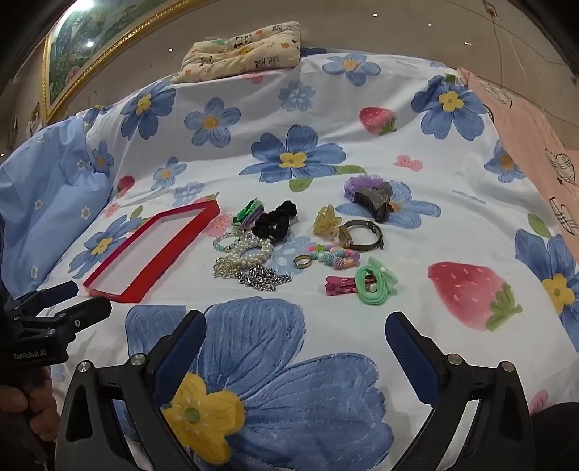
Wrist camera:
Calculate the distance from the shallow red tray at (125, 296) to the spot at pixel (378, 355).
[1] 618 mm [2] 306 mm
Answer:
2
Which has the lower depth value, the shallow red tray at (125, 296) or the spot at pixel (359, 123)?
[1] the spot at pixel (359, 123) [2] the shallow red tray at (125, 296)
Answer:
2
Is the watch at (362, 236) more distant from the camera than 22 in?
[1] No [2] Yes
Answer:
1
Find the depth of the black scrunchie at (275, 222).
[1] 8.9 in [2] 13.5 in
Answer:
2
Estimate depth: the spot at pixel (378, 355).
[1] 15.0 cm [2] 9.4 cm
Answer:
1
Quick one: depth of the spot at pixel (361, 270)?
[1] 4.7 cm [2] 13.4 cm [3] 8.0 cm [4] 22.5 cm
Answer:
4
